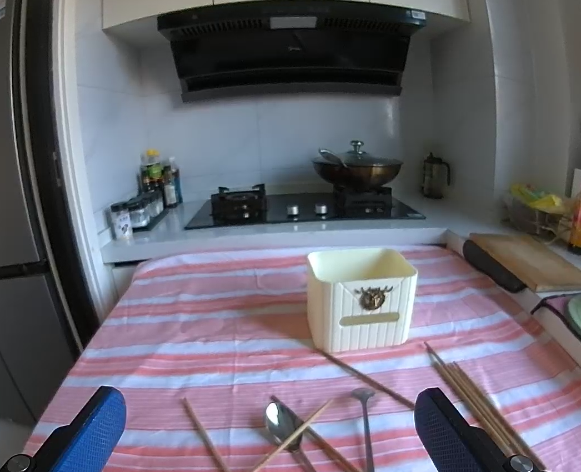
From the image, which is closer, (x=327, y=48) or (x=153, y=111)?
(x=327, y=48)

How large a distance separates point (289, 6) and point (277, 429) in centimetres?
114.3

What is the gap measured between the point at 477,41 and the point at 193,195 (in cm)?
131.3

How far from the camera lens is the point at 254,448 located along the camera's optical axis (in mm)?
338

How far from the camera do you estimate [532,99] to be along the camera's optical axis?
0.920 metres

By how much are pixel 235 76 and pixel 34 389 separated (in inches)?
57.98

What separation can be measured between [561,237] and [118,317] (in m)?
1.233

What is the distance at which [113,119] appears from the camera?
1.039m

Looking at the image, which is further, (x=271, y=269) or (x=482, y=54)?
(x=482, y=54)

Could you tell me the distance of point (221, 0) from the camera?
0.903 meters

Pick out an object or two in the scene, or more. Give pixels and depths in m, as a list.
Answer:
- cream ribbed utensil box [361, 299]: 0.488 m
- small dark ladle [367, 436]: 0.348 m
- steel spoon [309, 467]: 0.312 m

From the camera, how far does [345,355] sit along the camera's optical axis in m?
0.508

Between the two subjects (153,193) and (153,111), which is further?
(153,111)

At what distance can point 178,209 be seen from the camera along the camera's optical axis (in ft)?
4.371

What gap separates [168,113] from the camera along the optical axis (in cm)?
135.3

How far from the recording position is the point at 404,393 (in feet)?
1.367

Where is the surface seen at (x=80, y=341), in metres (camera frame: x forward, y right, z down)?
(0.932, -0.690, 0.324)

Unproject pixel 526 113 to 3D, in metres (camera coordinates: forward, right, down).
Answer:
(0.936, 0.818, -0.464)
